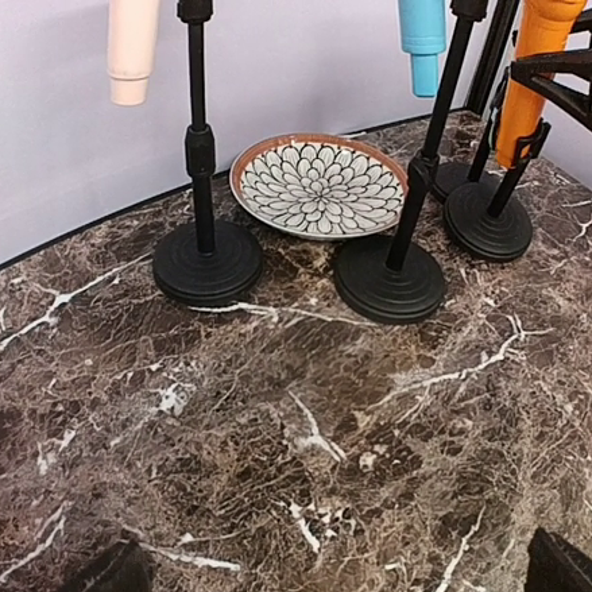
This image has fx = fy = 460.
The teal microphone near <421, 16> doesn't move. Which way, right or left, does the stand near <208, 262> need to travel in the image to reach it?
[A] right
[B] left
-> A
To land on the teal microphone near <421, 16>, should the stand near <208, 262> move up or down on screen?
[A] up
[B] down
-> A
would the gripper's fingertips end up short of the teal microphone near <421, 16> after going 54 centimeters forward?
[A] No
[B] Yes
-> A
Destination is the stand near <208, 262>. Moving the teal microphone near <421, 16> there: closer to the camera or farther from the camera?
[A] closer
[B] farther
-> B
